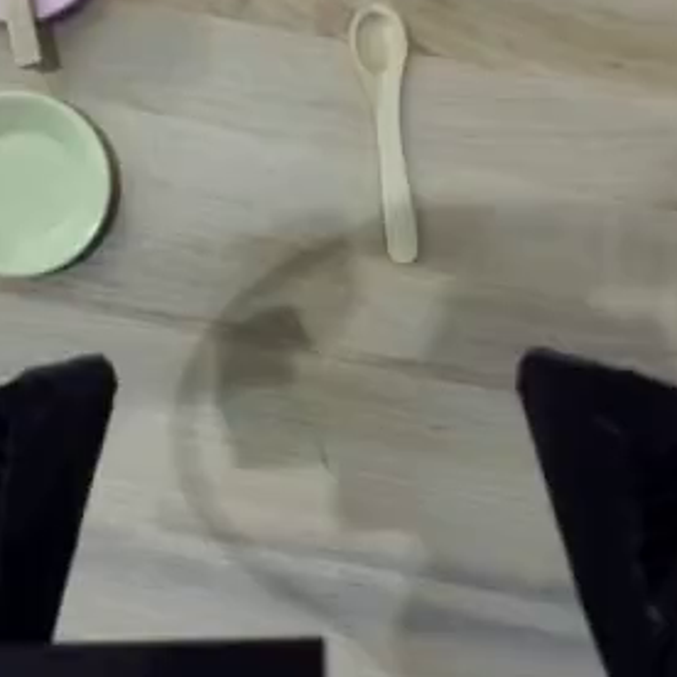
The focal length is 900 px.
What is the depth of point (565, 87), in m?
0.385
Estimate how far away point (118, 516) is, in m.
0.400
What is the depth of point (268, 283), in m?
0.393
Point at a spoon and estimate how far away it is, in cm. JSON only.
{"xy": [378, 35], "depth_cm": 38.3}
